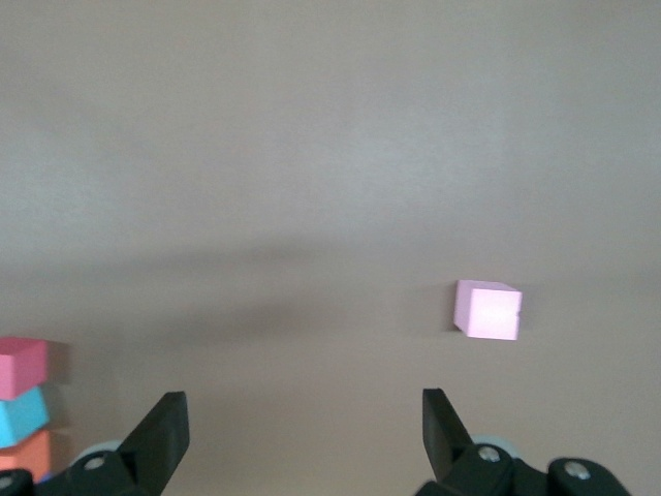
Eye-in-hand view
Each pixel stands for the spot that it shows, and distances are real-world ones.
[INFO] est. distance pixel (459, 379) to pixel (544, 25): 48.3 cm
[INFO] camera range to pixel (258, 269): 54.4 cm
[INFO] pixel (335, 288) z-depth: 54.7 cm
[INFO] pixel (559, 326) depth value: 55.3 cm
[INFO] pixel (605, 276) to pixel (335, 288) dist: 37.3 cm
